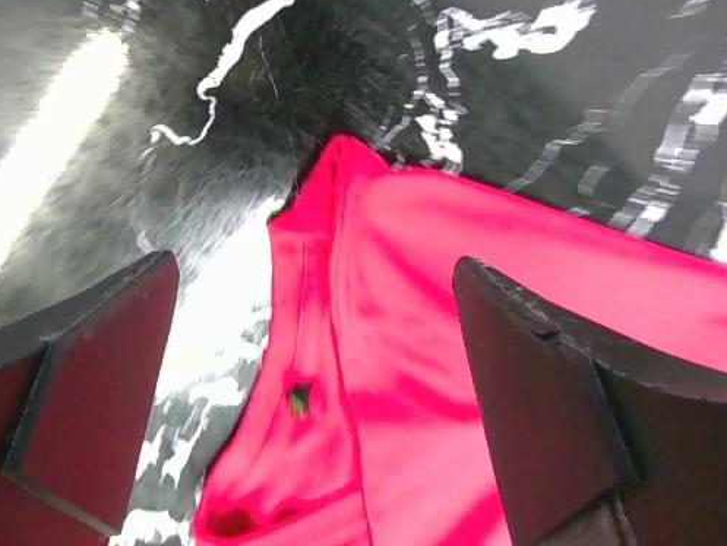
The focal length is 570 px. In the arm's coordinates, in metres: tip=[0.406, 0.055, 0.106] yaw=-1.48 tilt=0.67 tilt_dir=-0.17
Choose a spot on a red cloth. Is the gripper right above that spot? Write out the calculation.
Red cloth: pixel (383, 464)
Spot straight below the gripper: (274, 199)
Offset right in the picture ≈ 0.051 m
Offset up in the picture ≈ -0.129 m
Picture right, in the arm's axes = (cos(yaw), sin(yaw)) = (cos(-1.48), sin(-1.48)) = (0.091, -0.996)
Picture up, in the arm's axes = (-sin(yaw), cos(yaw)) = (0.996, 0.091)
Move = offset right × picture right + offset up × picture up = 0.051 × (0.091, -0.996) + (-0.129) × (0.996, 0.091) = (-0.124, -0.063) m
Target = tip + move = (0.406, 0.055) + (-0.124, -0.063) = (0.282, -0.008) m
Distance to move = √((-0.124)² + (-0.063)²) = 0.139 m
Lined up (within 0.02 m)? 0.139 ≥ 0.02, so no
